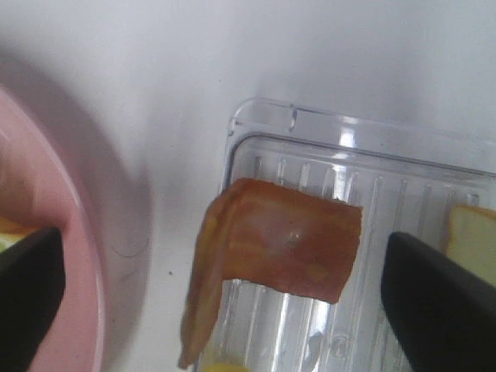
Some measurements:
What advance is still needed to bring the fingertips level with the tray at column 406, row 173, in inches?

2.7

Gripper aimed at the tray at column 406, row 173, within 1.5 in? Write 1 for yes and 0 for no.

0

